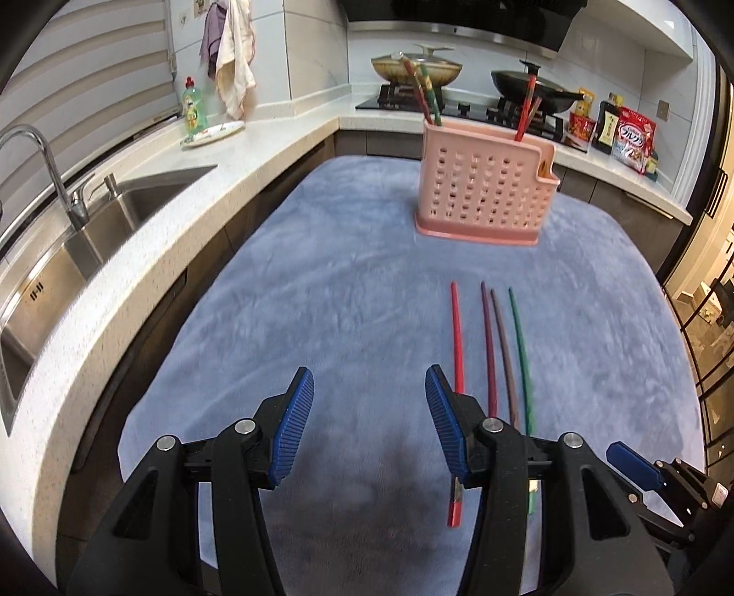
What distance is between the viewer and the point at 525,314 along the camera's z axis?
0.888 feet

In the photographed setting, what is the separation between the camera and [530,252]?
1.123ft

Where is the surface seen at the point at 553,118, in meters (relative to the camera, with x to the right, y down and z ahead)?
(0.721, -0.695, 0.751)

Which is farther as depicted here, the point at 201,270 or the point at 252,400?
the point at 201,270

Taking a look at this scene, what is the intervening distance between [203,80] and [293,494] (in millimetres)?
1065

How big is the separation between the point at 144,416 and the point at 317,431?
0.546 ft

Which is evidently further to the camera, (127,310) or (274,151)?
(274,151)

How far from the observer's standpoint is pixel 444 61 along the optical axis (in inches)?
25.42

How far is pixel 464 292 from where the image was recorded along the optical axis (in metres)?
0.291

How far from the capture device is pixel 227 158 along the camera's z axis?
1.503ft

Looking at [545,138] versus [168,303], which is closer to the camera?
[168,303]

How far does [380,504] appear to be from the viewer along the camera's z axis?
15.9 centimetres

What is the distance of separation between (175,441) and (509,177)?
364 millimetres

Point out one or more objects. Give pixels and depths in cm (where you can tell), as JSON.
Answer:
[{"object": "pink perforated utensil holder", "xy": [486, 196], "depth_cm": 30.5}, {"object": "blue-grey mat", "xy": [344, 293], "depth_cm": 28.9}, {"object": "steel sink", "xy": [68, 238]}]

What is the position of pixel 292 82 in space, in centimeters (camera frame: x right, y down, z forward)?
(-21.7, -62.0, 62.0)

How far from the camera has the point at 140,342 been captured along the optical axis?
0.234m

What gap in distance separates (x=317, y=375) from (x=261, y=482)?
0.549 feet

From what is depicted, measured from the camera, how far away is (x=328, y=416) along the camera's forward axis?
0.204 m
